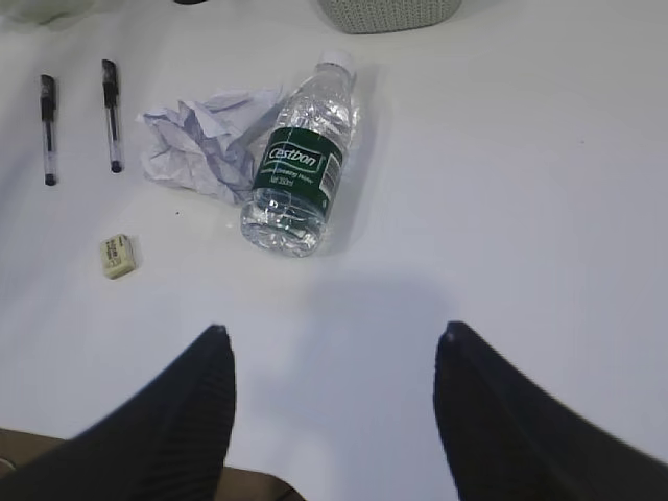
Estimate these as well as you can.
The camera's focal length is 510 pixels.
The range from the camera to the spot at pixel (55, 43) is 593 mm.
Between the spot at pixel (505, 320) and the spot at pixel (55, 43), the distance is 573 mm.
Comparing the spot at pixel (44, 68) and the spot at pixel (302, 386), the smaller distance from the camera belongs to the spot at pixel (302, 386).
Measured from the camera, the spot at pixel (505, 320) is 339 mm away.
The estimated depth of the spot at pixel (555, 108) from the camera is 401 mm.
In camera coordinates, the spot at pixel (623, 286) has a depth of 332 mm.
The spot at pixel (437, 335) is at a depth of 346 mm.
